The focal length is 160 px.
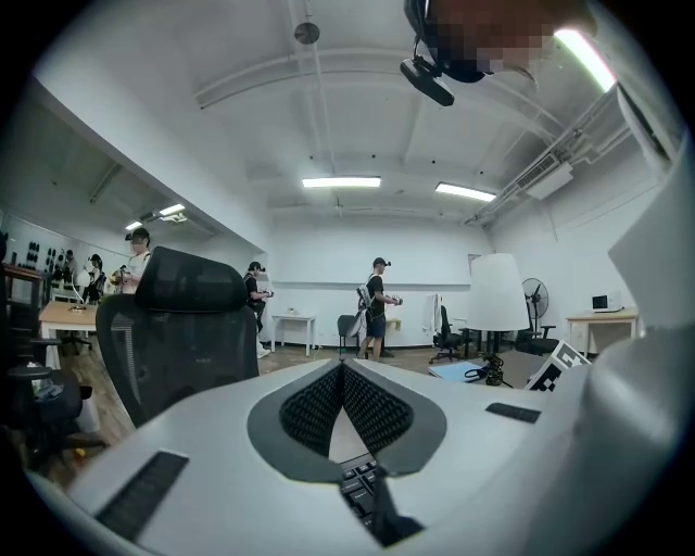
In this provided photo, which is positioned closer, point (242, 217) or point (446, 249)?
point (242, 217)

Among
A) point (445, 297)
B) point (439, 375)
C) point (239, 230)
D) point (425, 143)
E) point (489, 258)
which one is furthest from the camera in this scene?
point (445, 297)

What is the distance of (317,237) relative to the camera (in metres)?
3.86

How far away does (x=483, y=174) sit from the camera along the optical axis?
2451 millimetres

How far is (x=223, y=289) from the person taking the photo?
47.6 centimetres

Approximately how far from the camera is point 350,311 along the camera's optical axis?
372.7 cm

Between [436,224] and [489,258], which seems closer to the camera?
[489,258]

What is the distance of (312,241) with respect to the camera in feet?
12.63

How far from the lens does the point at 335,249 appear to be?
3.82m

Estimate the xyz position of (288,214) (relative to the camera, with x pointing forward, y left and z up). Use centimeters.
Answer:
(394.9, 149.1, 164.3)

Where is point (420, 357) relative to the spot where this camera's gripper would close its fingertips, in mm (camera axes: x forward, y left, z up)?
(2786, -1474, -1535)

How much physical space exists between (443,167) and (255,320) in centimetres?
373.7

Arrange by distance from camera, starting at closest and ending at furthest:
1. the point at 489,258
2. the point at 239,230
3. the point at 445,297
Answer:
1. the point at 489,258
2. the point at 239,230
3. the point at 445,297

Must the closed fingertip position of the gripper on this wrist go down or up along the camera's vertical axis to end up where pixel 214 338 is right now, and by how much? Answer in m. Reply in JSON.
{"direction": "down", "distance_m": 0.139}

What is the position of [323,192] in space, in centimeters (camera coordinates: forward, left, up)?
(339.3, 51.2, 190.4)

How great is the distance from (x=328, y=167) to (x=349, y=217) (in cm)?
142.0

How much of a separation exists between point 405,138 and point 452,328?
3991 mm

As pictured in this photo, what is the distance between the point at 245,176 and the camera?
2542mm

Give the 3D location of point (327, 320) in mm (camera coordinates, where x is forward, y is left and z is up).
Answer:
(3706, 431, -999)

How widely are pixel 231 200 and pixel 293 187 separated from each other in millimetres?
1363

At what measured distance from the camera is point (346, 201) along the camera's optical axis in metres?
3.50

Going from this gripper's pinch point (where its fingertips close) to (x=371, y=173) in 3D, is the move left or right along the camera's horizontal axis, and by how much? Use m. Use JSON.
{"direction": "right", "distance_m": 0.446}

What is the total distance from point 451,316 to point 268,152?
5.23 metres

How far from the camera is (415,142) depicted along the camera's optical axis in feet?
6.97

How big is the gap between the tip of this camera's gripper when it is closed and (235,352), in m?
0.58

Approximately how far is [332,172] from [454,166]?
7.716 ft

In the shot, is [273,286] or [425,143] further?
[273,286]
